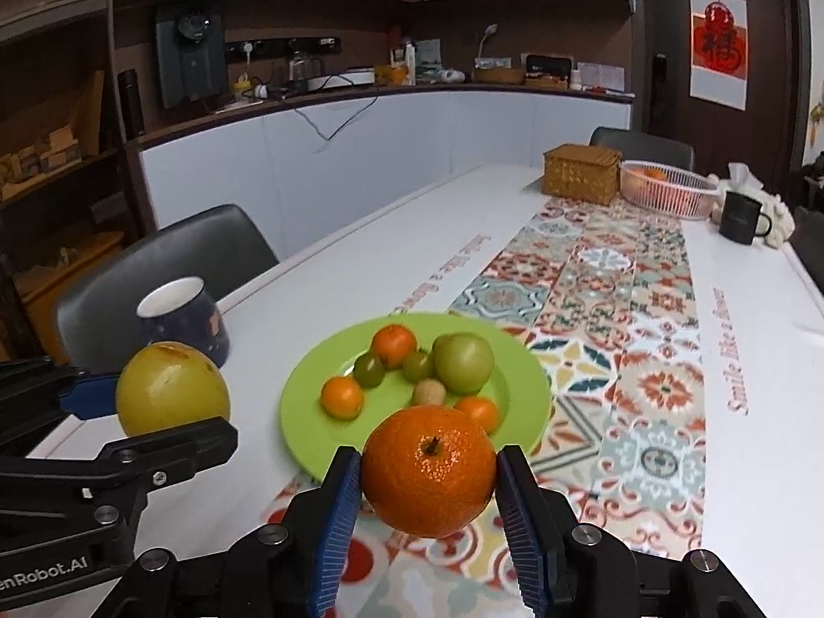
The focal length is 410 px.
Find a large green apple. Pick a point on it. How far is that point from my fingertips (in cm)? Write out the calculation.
Where the fingertips would meet: pixel (432, 459), depth ~ 12.9 cm
Large green apple: pixel (464, 354), depth ~ 32.5 cm
Ahead = object depth - fingertip depth = 32.5 - 12.9 = 19.6 cm
Right of the fingertips ~ 2.7 cm
Down from the fingertips ~ -3.0 cm
Straight-line distance = sqrt(ahead**2 + right**2 + down**2) = sqrt(19.6**2 + 2.7**2 + (-3.0)**2) = 20.0 cm
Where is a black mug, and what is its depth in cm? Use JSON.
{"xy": [742, 213], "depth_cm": 62.4}
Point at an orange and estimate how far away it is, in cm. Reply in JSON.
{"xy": [428, 472], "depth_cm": 10.7}
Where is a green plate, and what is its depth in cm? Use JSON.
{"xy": [516, 385], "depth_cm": 33.8}
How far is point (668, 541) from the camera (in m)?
0.221
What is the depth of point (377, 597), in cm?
21.1
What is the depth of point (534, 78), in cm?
167.3
